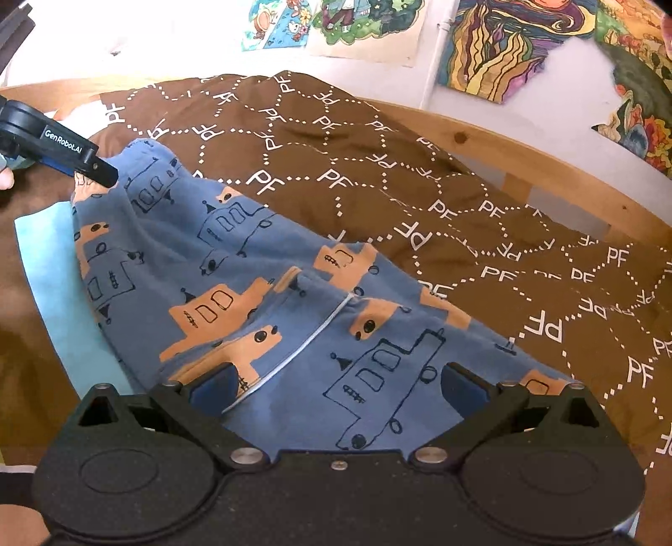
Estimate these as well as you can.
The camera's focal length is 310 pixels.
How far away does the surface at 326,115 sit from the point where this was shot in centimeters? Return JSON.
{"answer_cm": 39.0}
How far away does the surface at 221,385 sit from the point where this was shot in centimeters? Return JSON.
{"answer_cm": 11.0}
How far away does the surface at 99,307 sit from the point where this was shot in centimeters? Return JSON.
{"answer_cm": 16.7}
